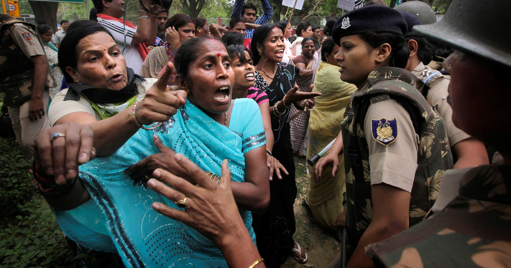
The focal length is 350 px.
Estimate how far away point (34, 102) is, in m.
2.476
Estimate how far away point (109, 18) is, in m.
2.244
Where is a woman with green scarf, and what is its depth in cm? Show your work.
Location: (323, 135)
Opposite edges: (325, 225), (331, 37)
Size in pixels = √((331 - 325)² + (225 - 37)²) = 188 px
True size ≈ 132.4 cm
Depth = focal length · true size / size in pixels = 350 · 132.4 / 188 = 246.5 cm
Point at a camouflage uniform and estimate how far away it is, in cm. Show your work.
Location: (360, 148)
Opposite edges: (351, 250), (403, 70)
Size in pixels = √((403 - 351)² + (250 - 70)²) = 187 px
True size ≈ 64.5 cm
Depth = focal length · true size / size in pixels = 350 · 64.5 / 187 = 120.7 cm
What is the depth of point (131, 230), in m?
1.146
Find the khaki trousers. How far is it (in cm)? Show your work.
Location: (28, 125)
Opposite edges: (23, 157), (45, 89)
Size in pixels = √((45 - 23)² + (157 - 89)²) = 71 px
True size ≈ 50.8 cm
Depth = focal length · true size / size in pixels = 350 · 50.8 / 71 = 250.4 cm
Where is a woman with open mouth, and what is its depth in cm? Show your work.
Location: (279, 107)
Opposite edges: (275, 25), (281, 262)
Size in pixels = √((281 - 275)² + (262 - 25)²) = 237 px
True size ≈ 141.3 cm
Depth = focal length · true size / size in pixels = 350 · 141.3 / 237 = 208.7 cm
